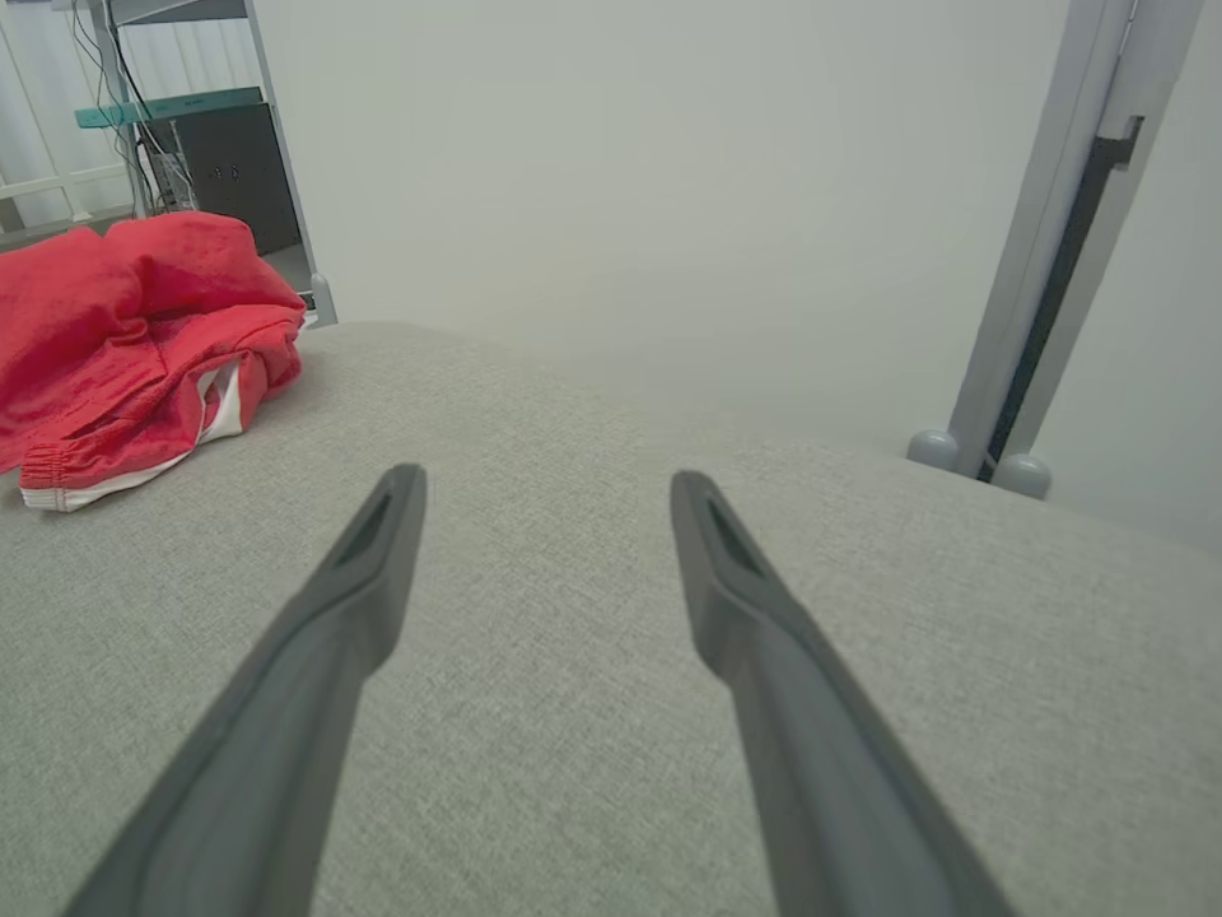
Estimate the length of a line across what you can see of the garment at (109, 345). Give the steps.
Actual size ≈ 14.1 cm
Edges: (67, 235), (159, 472)
Size in pixels = sqrt((159 - 67)^2 + (472 - 235)^2) = 254 px
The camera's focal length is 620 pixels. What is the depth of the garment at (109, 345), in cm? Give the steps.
Distance = focal length * actual size / size in pixels = 620 * 14.1 / 254 = 34.4 cm
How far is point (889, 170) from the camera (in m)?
0.49
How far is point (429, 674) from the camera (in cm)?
21.3
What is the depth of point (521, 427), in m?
0.37
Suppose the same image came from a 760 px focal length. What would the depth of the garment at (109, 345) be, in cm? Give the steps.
Distance = focal length * actual size / size in pixels = 760 * 14.1 / 254 = 42.2 cm
